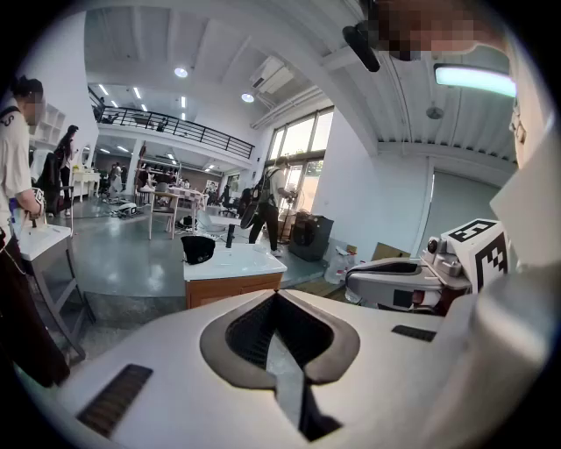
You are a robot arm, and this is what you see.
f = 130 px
For this image, determine the depth of pixel 218,149. approx. 539 centimetres
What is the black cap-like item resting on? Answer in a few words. The white-topped table
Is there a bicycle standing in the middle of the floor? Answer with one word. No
At what distance from the camera does pixel 237,137 appear? approx. 587 centimetres
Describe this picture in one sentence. A fisheye view past a gripper shows a large, bright indoor workspace with a white-topped table, several people, tall windows and an upper level with a dark railing.
Between the dark bag at 199,249 and pixel 376,215, which is further from where the shot was taken? pixel 376,215
Guess how far pixel 371,285 is from the lens. approx. 12 centimetres
